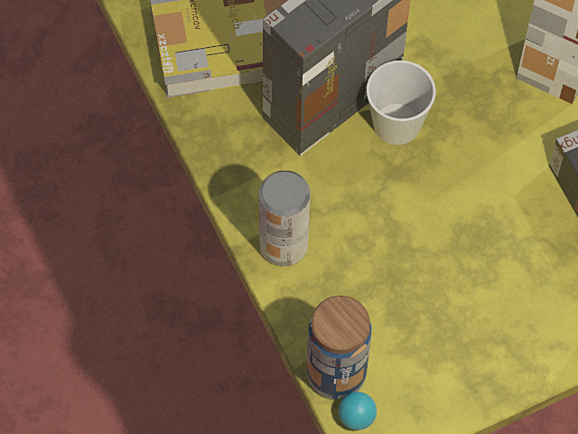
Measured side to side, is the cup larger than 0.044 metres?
yes
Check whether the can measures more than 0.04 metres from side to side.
yes
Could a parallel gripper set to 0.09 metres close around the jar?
yes
